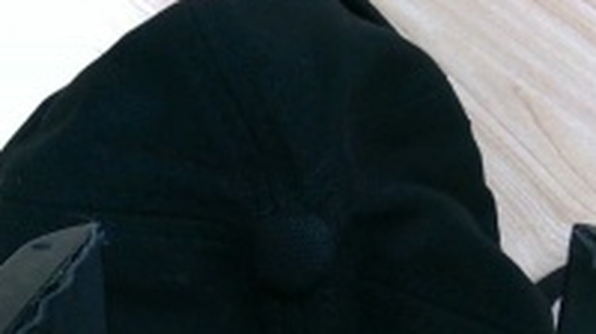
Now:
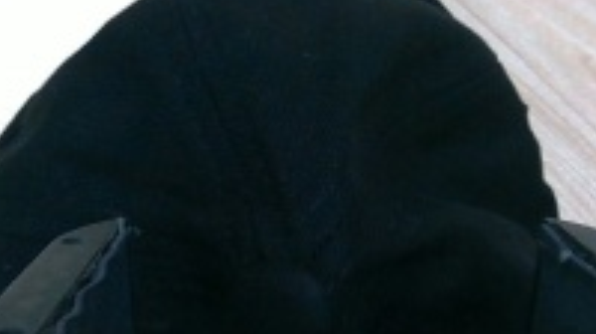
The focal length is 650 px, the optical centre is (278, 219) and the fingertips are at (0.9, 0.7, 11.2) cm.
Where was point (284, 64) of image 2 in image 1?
[282, 68]
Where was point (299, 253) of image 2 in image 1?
[309, 203]
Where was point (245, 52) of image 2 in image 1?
[251, 58]
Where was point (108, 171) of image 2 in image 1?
[141, 148]
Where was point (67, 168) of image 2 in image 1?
[102, 147]
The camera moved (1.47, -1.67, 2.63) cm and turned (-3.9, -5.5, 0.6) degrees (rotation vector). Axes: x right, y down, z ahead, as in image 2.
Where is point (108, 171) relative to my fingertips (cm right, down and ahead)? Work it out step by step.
Match in image 1: (141, 148)
Lens distortion: small
Corrected for the turn = (141, 148) rotated by (3.9, 5.5, -0.6) degrees = (203, 105)
Disparity in x = 203 − 108 = 95 px
Pixels from centre = 203 − 278 = -75 px
Depth = (focal length × move right − pixels from centre × move ahead) / disparity = (650 × 1.47 − (-75) × 2.63) / 95 = (955.5 − (-197.25)) / 95 = 1152.75 / 95 = 12.1 cm
Right of the camera = (x − centre x) × depth / focal length = (108 − 278) × 12.1 / 650 = -3.2 cm
Down from the camera = (y − centre y) × depth / focal length = (171 − 219) × 12.1 / 650 = -0.9 cm
Offset = (right, down, depth) − fingertips = (-3.2, -0.9, 12.1) − (0.9, 0.7, 11.2) = (-4.1, -1.6, 0.9) cm
Is that point where the fingertips would close? maybe
